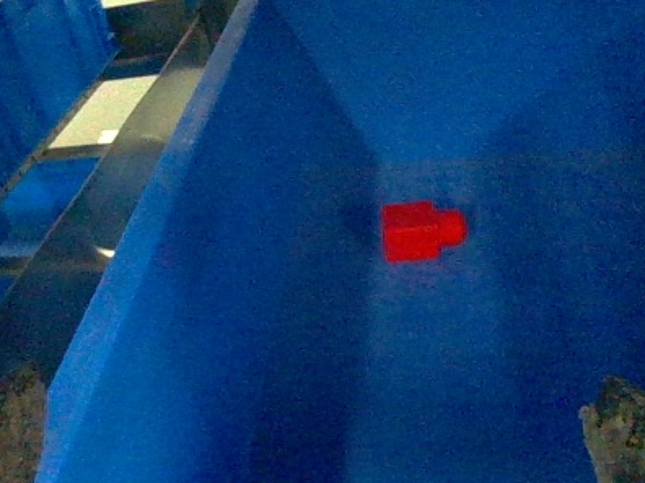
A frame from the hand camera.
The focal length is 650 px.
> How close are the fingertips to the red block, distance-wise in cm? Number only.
37.4
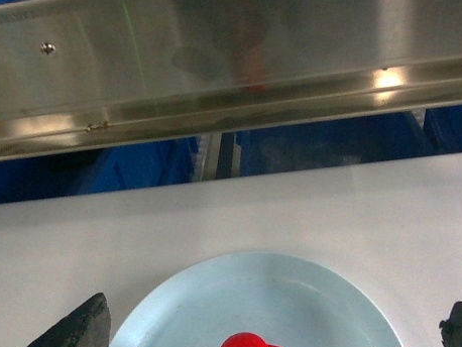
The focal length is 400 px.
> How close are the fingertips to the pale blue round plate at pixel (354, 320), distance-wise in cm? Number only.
16.6
